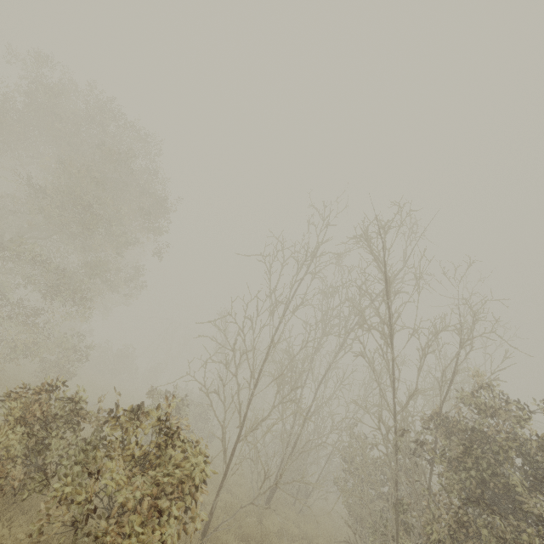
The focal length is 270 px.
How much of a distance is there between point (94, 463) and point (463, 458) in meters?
7.34

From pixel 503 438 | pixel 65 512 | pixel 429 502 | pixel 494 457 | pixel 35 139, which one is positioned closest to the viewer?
pixel 65 512

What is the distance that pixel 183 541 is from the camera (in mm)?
6145

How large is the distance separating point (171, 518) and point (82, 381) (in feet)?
68.8

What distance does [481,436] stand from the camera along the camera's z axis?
6.52 m

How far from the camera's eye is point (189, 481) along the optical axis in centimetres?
427

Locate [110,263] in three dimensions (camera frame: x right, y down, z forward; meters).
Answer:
(-10.27, -0.57, 17.34)

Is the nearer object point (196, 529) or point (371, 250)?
point (196, 529)

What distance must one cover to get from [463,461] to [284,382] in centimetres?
623

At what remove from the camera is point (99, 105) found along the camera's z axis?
48.7ft

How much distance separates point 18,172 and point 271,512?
3283 cm

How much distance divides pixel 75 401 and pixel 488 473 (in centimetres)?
861

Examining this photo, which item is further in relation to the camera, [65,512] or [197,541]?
[197,541]

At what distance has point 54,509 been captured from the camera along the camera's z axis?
161 inches

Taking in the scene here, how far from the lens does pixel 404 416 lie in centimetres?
767

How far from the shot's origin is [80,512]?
4094 mm

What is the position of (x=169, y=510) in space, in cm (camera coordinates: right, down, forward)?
(-161, 374, 427)

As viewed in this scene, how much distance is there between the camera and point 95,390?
19312mm

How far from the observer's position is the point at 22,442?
4684 mm

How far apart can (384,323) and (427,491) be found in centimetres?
402

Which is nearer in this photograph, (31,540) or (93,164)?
(31,540)

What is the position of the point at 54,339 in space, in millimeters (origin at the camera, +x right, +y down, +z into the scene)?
(-10448, 3251, 13086)

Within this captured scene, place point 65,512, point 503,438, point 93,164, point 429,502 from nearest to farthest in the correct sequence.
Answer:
1. point 65,512
2. point 503,438
3. point 429,502
4. point 93,164
